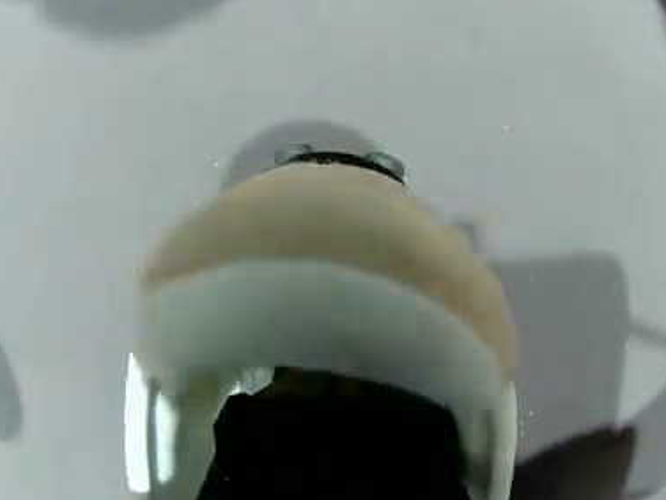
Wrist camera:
[INFO] estimated depth of the spot at pixel 139,36: 144 mm
[INFO] distance from camera to the spot at pixel 178,100: 144 mm
[INFO] viewer distance to the spot at pixel 473,126: 147 mm
[INFO] distance camera to the spot at pixel 521,250: 146 mm
[INFO] the spot at pixel 596,119 observed depth: 149 mm
[INFO] measured distance the spot at pixel 178,100 to the spot at pixel 473,126: 129 mm
